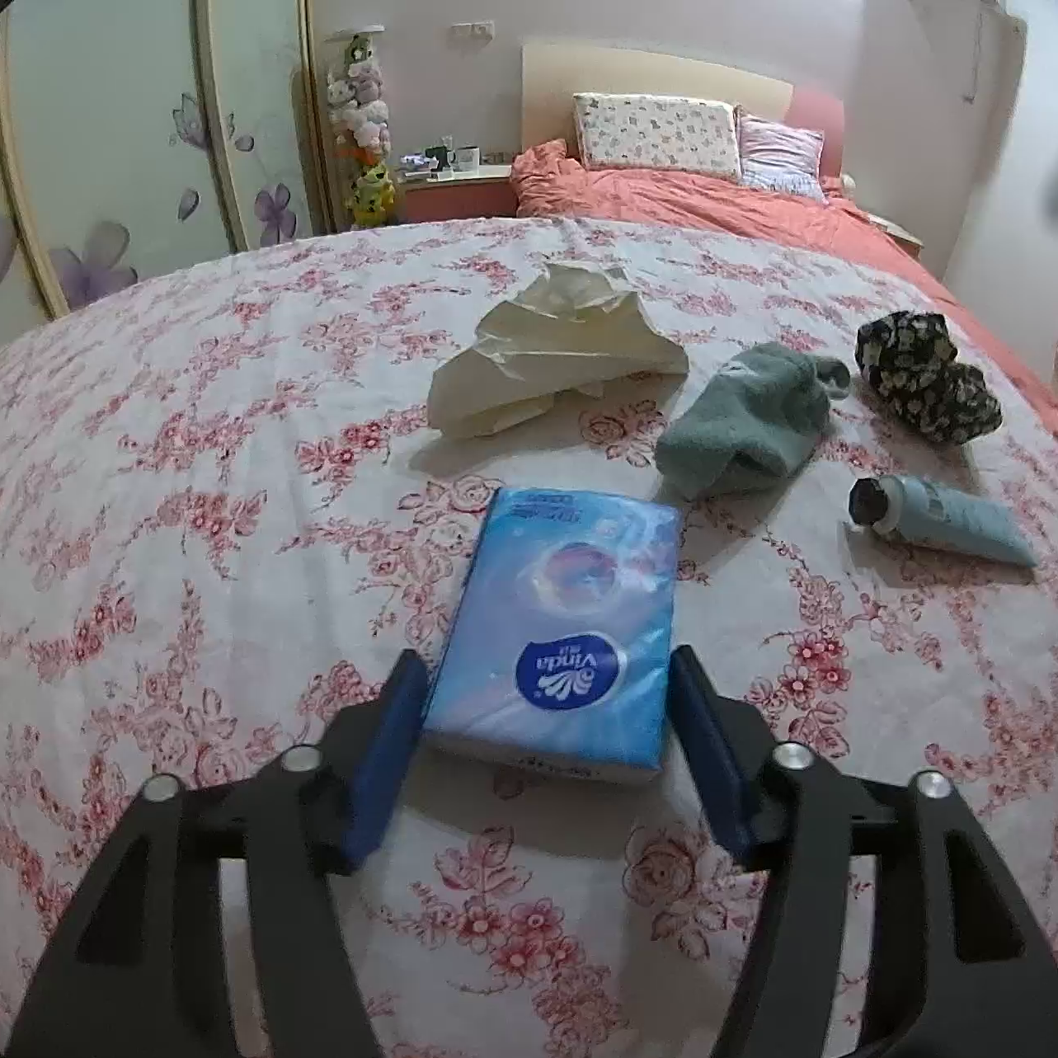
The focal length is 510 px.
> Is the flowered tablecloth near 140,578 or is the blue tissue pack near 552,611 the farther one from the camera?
The flowered tablecloth is further.
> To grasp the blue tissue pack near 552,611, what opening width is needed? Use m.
Probably around 0.048 m.
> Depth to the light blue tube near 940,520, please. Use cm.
Approximately 14.2 cm.
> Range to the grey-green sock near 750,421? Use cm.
Roughly 15.7 cm.
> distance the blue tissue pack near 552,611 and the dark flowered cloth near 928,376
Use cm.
They're about 20.7 cm apart.
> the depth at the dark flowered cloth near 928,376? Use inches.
Roughly 7.0 in.
